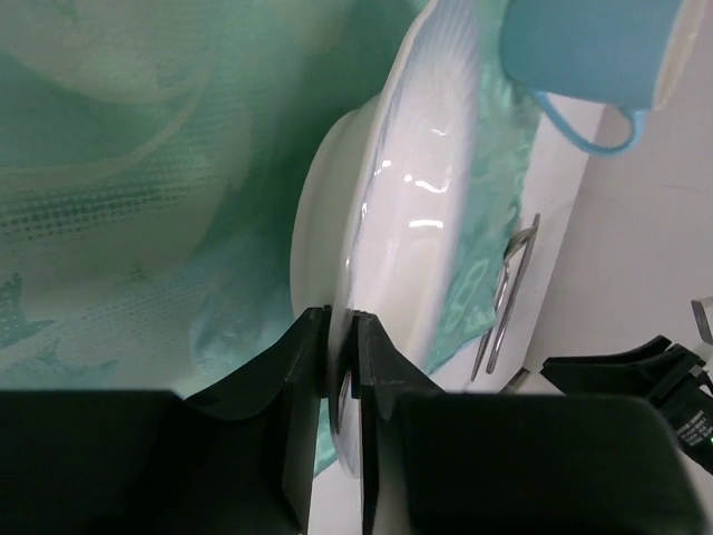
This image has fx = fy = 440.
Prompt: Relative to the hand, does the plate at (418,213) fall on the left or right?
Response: The answer is right.

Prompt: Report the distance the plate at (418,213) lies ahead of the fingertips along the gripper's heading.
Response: Close to 11.0 centimeters.

